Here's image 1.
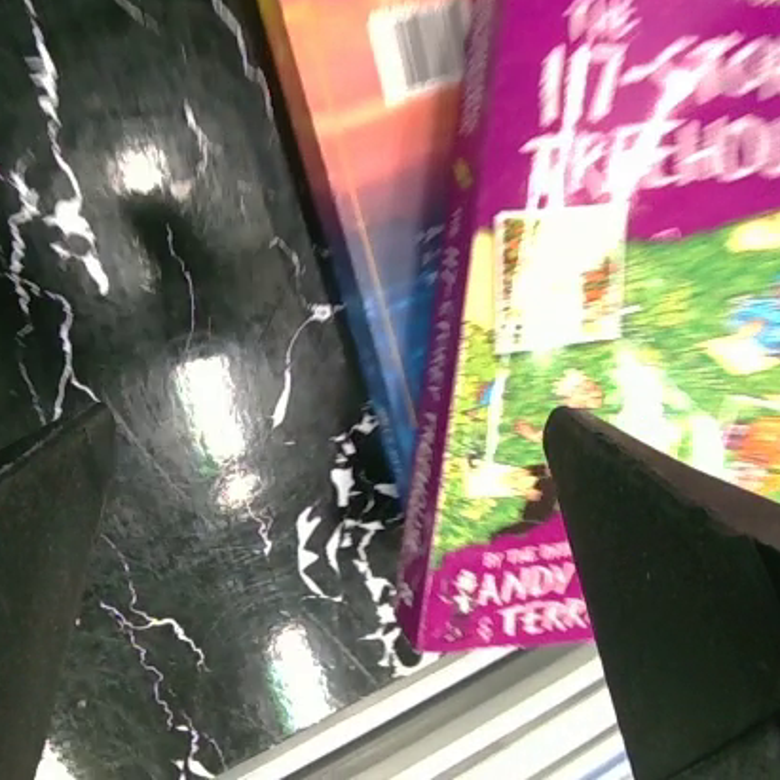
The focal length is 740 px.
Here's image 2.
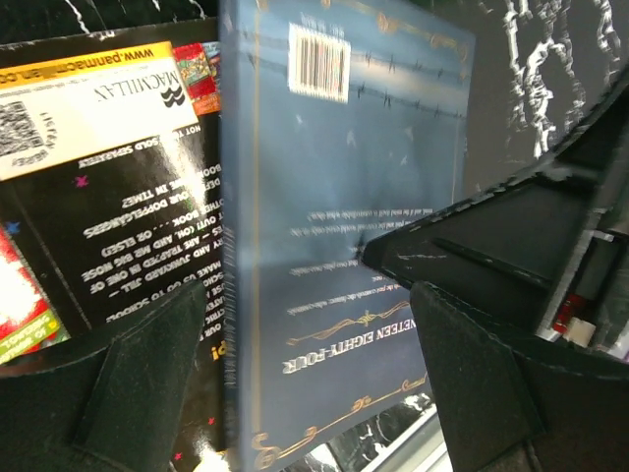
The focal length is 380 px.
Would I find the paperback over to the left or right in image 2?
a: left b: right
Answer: a
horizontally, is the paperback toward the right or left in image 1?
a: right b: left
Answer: a
